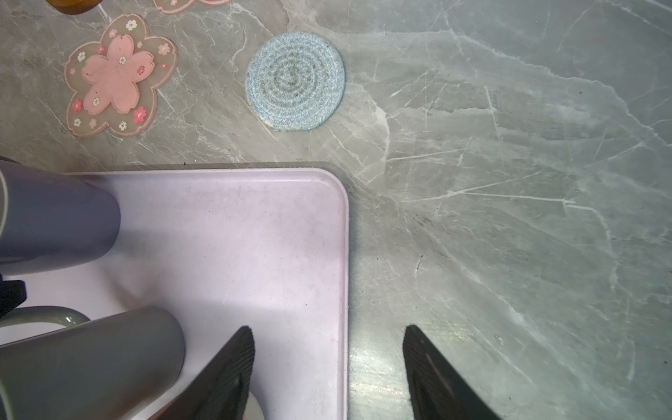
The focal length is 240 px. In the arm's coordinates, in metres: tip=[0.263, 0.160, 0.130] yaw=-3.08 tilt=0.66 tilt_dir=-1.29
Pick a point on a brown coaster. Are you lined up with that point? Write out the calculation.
Brown coaster: at (117, 70)
Spot straight below the gripper: (347, 289)
Gap right in the image ≈ -0.272 m
Gap up in the image ≈ 0.232 m
Image right, in the arm's axes = (cos(yaw), sin(yaw)) = (cos(-3.08), sin(-3.08)) = (-0.998, -0.062)
Image up, in the arm's axes = (-sin(yaw), cos(yaw)) = (0.062, -0.998)
Move = gap right × image right + gap up × image up = -0.272 × (-0.998, -0.062) + 0.232 × (0.062, -0.998) = (0.286, -0.215) m
Goal = tip + move = (0.263, 0.160) + (0.286, -0.215) = (0.549, -0.055) m
Distance to move = √(0.286² + (-0.215)²) = 0.358 m
Lined up (within 0.02 m)? 0.358 ≥ 0.02, so no
